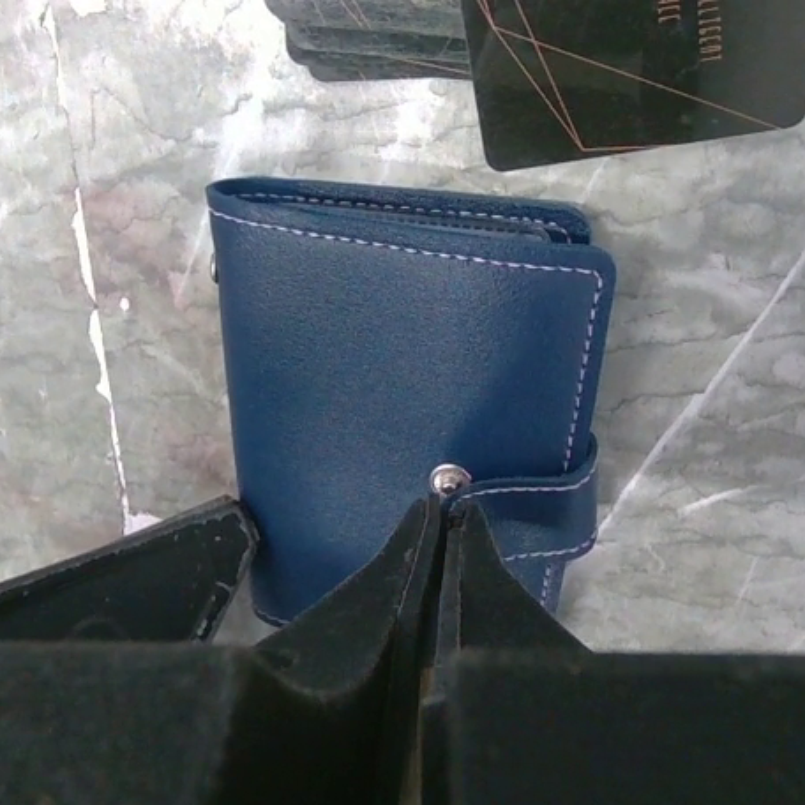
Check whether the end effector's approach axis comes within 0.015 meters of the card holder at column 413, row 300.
No.
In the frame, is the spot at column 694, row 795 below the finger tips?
Yes.
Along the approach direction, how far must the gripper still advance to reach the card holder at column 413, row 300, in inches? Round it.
1 inch.
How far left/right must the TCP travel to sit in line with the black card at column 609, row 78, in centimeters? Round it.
Right by 3 centimeters.
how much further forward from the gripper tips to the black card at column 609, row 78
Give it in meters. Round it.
0.04 meters.
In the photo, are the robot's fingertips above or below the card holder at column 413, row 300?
Below.
